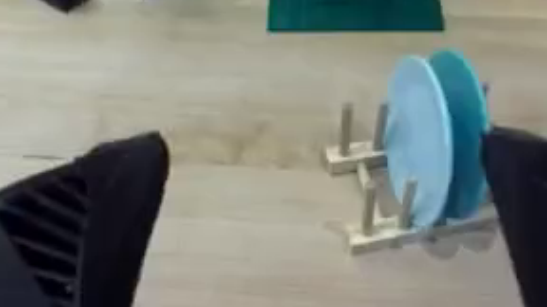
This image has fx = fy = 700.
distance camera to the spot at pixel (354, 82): 58.0 centimeters
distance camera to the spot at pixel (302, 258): 48.7 centimeters
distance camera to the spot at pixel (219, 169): 53.4 centimeters
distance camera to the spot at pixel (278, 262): 48.6 centimeters
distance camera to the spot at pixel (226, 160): 54.0 centimeters
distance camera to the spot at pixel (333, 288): 47.3 centimeters
